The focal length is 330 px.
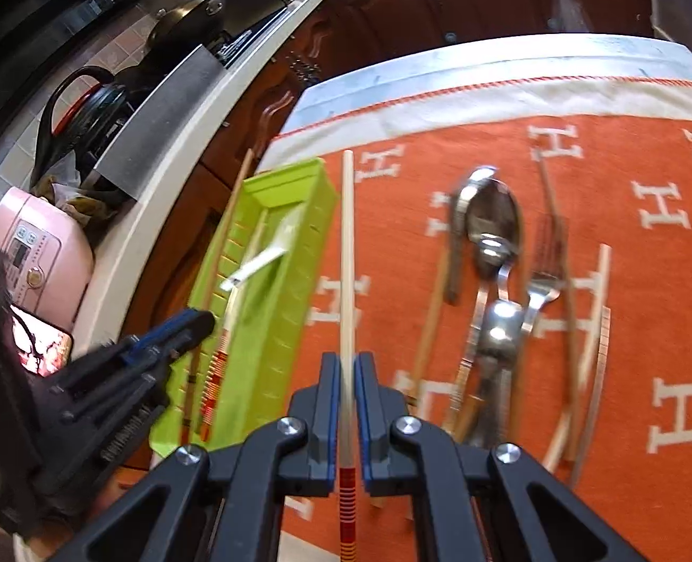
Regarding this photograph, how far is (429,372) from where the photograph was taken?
7.93 inches

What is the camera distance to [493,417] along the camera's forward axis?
0.16 metres

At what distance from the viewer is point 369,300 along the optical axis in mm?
249

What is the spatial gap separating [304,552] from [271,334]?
170 millimetres

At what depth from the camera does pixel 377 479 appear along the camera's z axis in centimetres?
6.7

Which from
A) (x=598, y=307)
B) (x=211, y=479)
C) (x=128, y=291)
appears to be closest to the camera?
(x=211, y=479)

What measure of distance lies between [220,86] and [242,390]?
0.53 metres

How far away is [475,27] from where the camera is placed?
2.468ft

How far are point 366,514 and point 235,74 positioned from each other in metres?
0.66

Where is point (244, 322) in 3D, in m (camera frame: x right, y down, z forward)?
(-0.100, 0.041, 0.307)

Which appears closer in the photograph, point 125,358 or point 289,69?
point 125,358

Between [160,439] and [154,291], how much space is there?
0.23m

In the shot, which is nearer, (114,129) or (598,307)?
(598,307)

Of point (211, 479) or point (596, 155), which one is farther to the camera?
point (596, 155)

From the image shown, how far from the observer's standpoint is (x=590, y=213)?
0.604ft

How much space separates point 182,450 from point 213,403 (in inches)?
9.38

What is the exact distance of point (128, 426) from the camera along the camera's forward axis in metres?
0.10

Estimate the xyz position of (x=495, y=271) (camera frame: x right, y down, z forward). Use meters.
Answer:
(0.100, -0.006, 0.203)

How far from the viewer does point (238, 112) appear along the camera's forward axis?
0.53 metres

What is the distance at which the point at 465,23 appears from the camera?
2.464 feet

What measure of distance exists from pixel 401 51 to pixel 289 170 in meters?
0.95

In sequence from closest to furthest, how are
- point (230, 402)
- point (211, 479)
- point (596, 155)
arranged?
point (211, 479)
point (596, 155)
point (230, 402)

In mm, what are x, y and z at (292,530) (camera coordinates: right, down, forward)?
(-40, 186, 187)
